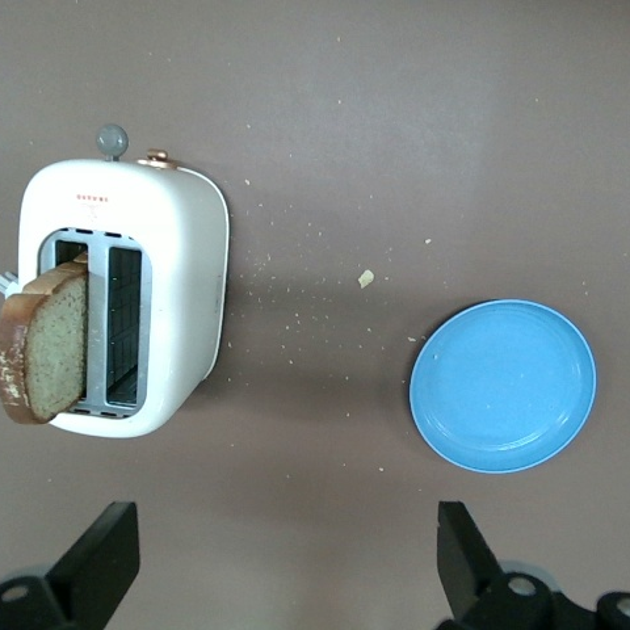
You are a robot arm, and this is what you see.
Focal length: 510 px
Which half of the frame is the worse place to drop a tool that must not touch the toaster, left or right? left
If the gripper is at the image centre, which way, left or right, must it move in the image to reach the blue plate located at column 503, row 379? right
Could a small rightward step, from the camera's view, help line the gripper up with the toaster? no
